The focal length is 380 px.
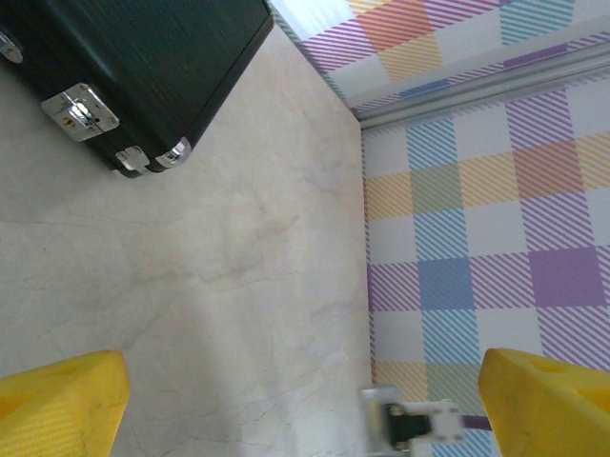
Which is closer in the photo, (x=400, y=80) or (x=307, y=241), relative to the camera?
(x=307, y=241)

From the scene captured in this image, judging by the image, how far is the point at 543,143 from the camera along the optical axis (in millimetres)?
614

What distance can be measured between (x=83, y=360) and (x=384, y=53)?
2.036ft

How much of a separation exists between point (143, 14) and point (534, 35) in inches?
23.38

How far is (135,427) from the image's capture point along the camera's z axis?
0.790ft

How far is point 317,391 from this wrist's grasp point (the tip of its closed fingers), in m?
0.397

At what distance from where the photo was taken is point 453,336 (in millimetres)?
627

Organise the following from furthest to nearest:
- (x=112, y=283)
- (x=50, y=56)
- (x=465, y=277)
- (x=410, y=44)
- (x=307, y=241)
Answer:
(x=465, y=277) > (x=410, y=44) > (x=307, y=241) > (x=112, y=283) > (x=50, y=56)

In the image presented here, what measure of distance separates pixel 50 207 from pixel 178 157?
7.8 cm

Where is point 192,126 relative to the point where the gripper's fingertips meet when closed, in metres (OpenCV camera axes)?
(-0.066, -0.098, 0.134)

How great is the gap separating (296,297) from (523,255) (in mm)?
400

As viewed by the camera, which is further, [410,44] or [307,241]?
[410,44]

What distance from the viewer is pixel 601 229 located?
554 mm

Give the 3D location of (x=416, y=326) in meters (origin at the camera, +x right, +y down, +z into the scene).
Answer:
(0.207, 0.170, 0.658)

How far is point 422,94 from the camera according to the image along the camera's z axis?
69.8 cm

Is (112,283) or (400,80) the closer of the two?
(112,283)

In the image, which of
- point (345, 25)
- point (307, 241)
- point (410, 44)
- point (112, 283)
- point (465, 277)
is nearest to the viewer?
point (112, 283)

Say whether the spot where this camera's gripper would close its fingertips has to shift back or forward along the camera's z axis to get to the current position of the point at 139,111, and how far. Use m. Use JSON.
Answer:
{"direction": "forward", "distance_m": 0.105}

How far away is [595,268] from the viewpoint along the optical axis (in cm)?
54.9

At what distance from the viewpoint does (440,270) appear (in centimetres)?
65.7

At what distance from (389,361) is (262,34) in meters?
0.569

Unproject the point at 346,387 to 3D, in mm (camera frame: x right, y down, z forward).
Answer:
(66, 224, 527)

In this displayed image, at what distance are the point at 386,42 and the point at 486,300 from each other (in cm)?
44.1

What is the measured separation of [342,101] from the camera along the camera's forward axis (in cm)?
71.8

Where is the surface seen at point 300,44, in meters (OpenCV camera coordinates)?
(0.002, -0.280, 0.561)

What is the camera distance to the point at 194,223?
0.310m

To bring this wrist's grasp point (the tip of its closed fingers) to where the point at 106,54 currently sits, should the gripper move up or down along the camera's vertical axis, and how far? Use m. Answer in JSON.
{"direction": "up", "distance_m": 0.121}
